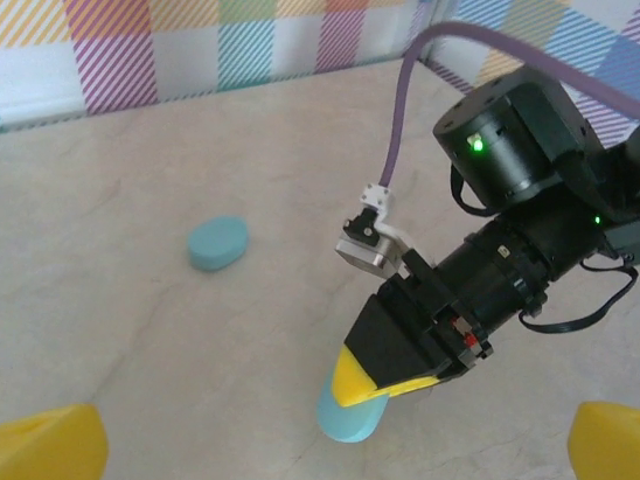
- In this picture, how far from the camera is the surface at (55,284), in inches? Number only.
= 15.1
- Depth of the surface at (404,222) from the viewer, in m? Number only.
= 0.520
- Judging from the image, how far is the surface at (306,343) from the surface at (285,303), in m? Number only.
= 0.045
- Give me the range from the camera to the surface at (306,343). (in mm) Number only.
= 389
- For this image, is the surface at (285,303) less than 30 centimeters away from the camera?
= Nope.
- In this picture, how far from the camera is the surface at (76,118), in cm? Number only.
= 55.3
